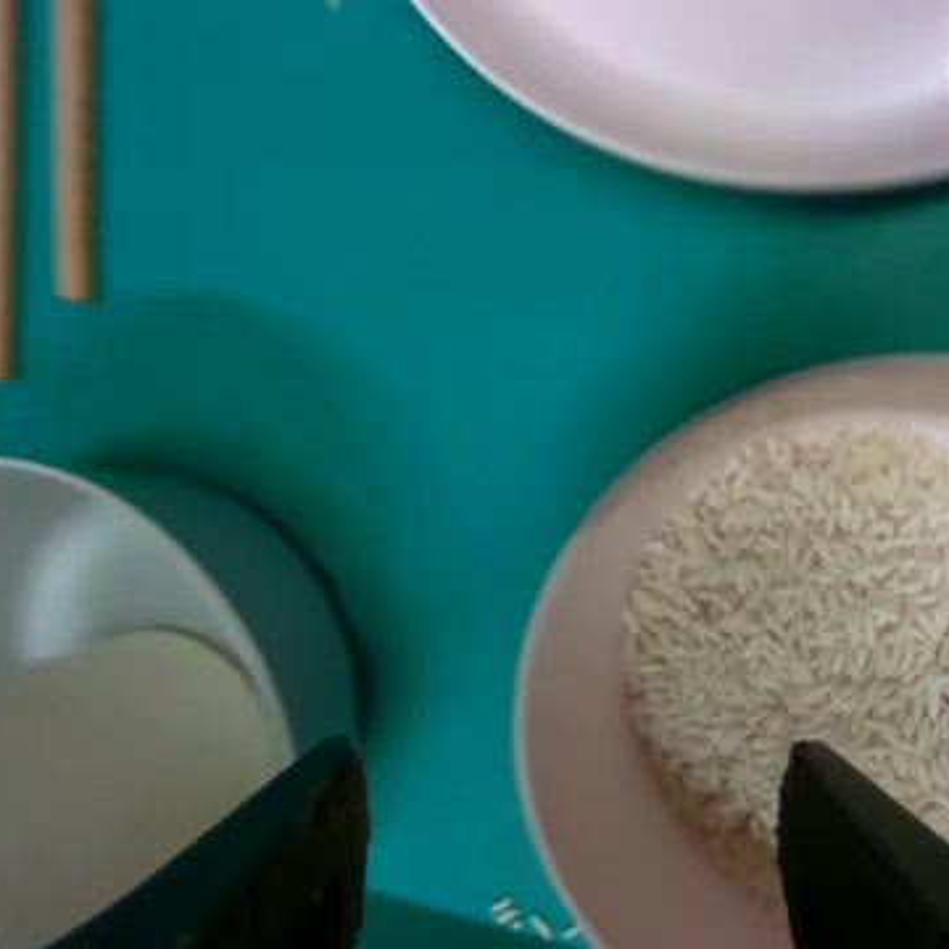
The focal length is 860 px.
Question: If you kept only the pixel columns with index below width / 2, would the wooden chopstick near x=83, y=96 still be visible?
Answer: Yes.

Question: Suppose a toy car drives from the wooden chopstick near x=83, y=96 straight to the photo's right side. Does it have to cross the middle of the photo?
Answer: Yes.

